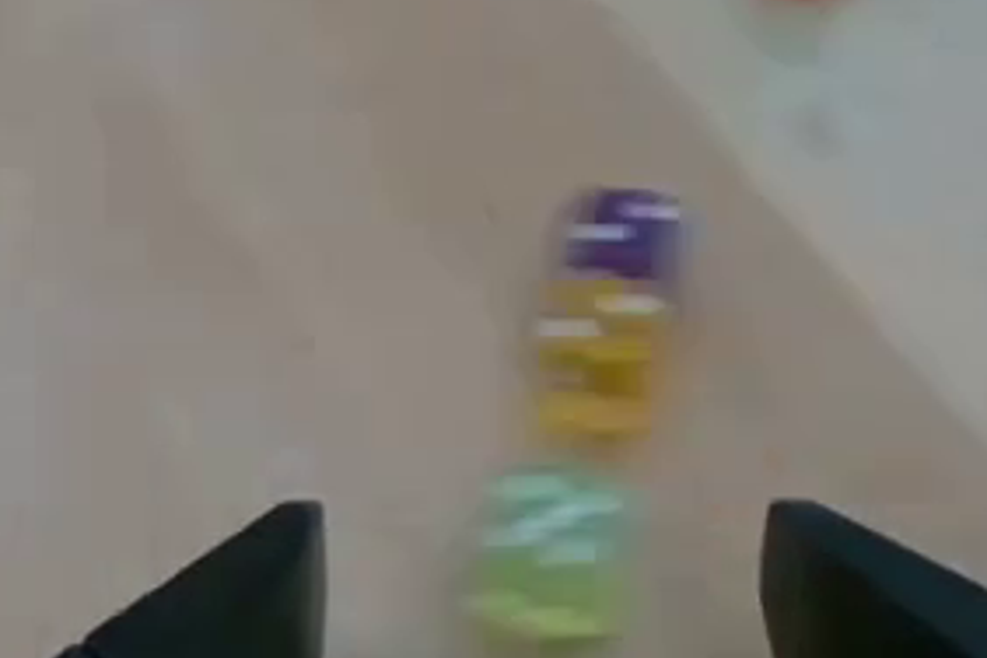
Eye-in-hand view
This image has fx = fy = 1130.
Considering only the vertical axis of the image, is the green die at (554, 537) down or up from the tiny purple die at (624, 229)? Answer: Down
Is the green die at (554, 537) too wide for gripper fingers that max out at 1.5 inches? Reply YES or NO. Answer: NO
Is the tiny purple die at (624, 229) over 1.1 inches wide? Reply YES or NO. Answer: NO
